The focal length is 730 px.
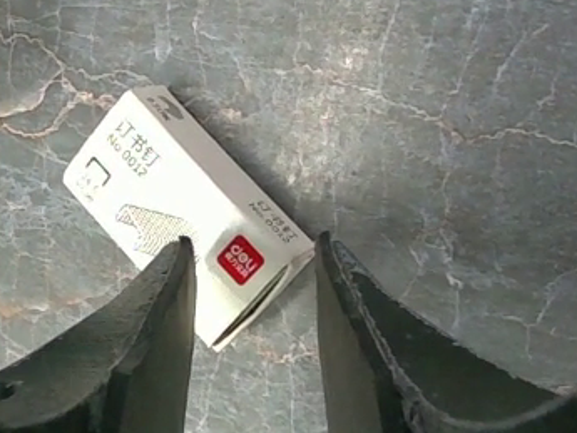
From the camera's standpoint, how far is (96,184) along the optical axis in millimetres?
167

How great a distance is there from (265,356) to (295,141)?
53mm

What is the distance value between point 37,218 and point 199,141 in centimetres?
6.1

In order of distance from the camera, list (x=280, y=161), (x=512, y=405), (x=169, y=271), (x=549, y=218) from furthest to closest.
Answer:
(x=280, y=161) → (x=549, y=218) → (x=169, y=271) → (x=512, y=405)

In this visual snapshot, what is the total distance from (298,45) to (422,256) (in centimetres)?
5.4

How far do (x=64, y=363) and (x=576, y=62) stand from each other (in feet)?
0.361

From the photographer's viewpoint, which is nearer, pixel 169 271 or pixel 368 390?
pixel 368 390

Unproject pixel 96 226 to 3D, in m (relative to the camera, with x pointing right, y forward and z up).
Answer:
(-0.051, 0.190, -0.002)

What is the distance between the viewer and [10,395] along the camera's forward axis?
7.2 cm

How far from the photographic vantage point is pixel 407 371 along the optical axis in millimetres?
82

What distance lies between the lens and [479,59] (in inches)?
5.80

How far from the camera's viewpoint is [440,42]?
0.150 m

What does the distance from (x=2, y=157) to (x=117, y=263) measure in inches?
1.83

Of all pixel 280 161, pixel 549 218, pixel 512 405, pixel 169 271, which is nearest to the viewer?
pixel 512 405

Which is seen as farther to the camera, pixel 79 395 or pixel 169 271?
pixel 169 271

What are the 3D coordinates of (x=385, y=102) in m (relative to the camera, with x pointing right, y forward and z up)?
(0.021, 0.156, 0.025)

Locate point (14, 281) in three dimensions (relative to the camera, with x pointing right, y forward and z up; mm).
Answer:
(-78, 205, -18)

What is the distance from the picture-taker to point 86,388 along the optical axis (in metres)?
0.075

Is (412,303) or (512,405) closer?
(512,405)

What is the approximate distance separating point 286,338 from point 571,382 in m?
0.063

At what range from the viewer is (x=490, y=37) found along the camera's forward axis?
14.6 centimetres

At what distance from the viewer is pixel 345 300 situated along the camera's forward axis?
0.359 feet

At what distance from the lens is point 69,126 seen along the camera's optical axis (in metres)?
0.189
